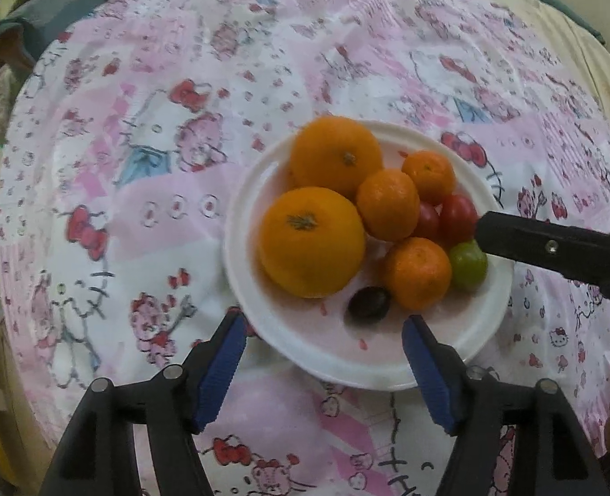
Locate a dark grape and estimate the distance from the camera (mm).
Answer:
[368, 302], 158 mm

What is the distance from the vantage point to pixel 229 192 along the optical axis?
18.9 cm

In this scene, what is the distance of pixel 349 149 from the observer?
157 mm

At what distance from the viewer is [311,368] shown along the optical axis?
12.8 centimetres

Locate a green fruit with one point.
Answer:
(468,264)

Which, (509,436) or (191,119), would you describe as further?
(191,119)

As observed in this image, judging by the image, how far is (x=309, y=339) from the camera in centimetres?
14.6

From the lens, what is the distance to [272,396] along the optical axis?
0.145 meters

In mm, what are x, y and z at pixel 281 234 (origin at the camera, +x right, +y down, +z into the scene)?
(-12, -7, 138)

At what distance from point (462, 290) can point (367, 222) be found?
82mm

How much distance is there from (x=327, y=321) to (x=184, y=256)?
0.101 m

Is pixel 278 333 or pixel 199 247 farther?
pixel 199 247

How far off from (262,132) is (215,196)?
68mm

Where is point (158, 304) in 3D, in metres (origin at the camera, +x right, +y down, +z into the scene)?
(-0.097, 0.037, 0.159)

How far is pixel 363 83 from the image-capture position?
0.786ft

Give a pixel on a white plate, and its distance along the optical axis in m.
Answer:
(303,340), 0.144 m

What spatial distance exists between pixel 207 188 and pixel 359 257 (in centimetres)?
11.9

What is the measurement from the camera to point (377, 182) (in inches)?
5.81

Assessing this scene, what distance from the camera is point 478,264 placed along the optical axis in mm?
151
